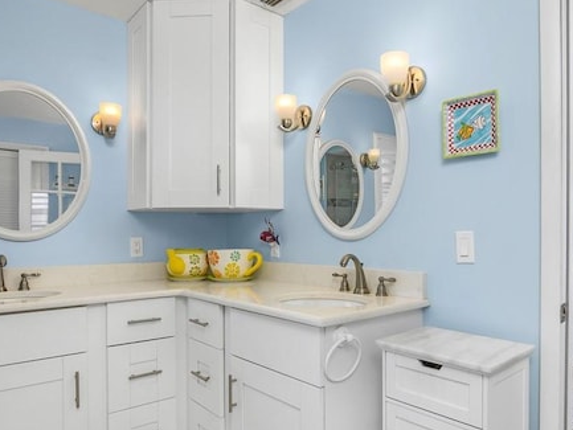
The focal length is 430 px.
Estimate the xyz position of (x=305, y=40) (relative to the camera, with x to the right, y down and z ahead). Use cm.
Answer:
(11, -96, 242)

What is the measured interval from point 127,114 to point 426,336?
212 centimetres

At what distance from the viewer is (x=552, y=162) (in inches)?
54.1

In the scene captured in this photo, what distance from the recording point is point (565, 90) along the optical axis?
1.40 meters

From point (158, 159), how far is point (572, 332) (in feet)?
6.87

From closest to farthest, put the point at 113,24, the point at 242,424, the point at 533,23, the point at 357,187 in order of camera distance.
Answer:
the point at 533,23 → the point at 242,424 → the point at 357,187 → the point at 113,24

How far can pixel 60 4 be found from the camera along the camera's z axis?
249 centimetres

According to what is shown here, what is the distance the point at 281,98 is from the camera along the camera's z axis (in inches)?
95.4

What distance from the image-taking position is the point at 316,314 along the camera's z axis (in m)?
1.44

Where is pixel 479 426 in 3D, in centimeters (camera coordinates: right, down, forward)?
(54, 59, 114)

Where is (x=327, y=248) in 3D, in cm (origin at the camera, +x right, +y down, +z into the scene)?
(22, 17, 225)

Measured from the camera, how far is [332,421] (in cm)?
142

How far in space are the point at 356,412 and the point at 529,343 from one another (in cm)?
64

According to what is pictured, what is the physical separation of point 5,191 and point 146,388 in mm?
1223

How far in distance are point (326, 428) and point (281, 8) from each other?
2170 mm

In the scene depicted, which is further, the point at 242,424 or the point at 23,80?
the point at 23,80

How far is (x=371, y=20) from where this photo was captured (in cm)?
203

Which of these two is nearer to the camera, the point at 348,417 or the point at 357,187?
the point at 348,417

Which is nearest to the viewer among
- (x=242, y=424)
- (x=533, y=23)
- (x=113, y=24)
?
(x=533, y=23)

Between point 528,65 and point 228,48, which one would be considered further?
point 228,48

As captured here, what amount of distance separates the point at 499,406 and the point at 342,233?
1.10 metres

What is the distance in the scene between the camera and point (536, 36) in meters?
1.43

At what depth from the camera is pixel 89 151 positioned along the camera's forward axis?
2.54 meters
